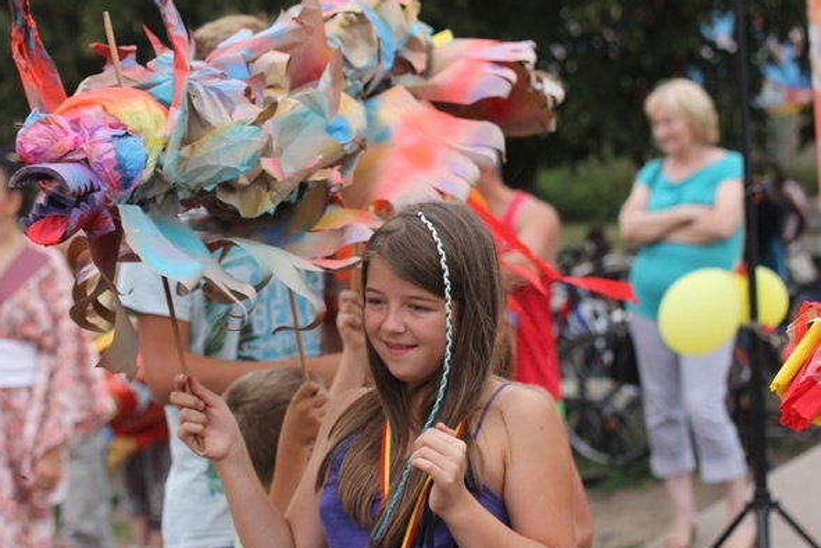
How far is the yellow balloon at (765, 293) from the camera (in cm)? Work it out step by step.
Endpoints: (763, 265), (763, 328)
Actual size ≈ 22.4 cm
Size in pixels = 328 - 265 = 63 px
Focal length ≈ 2810 px
Depth = focal length · actual size / size in pixels = 2810 · 22.4 / 63 = 999.1 cm
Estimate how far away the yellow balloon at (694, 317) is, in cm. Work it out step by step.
Endpoints: (699, 269), (699, 355)
Actual size ≈ 29.9 cm
Size in pixels = 355 - 269 = 86 px
Depth = focal length · actual size / size in pixels = 2810 · 29.9 / 86 = 977.0 cm
